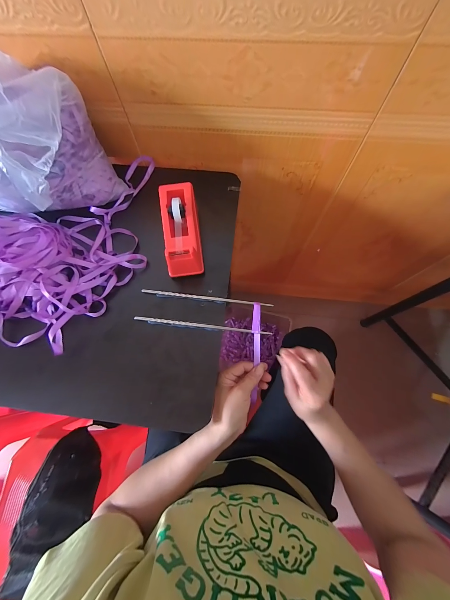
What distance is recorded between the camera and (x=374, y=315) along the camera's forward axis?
105.4cm

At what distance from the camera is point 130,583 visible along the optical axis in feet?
0.641

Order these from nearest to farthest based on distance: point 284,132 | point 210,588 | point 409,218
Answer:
point 210,588, point 284,132, point 409,218

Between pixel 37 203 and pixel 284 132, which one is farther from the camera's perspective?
pixel 284 132

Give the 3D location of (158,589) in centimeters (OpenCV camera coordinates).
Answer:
(-5.6, 24.2, 19.0)

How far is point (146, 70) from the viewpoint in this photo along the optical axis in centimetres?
35.1

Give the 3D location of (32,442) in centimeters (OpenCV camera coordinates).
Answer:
(-50.8, 37.6, 59.6)

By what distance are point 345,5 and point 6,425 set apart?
3.758 ft

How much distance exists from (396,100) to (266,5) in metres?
0.243

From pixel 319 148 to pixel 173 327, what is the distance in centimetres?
45.2

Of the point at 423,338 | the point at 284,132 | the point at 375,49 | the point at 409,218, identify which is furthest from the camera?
the point at 423,338

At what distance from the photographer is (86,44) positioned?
0.336 m

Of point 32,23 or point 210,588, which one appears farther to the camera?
point 32,23

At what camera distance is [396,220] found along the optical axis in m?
0.592

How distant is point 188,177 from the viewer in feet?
1.656

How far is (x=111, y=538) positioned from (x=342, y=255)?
2.824ft

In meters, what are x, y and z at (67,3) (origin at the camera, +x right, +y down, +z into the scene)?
(-0.215, -0.405, 0.301)

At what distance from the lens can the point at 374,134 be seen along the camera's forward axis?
406mm

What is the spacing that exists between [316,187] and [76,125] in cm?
49.4

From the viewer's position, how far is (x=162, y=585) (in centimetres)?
19.2

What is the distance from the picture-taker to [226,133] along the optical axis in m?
0.445

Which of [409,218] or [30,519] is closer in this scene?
[30,519]

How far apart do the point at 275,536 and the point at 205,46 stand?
2.122 feet
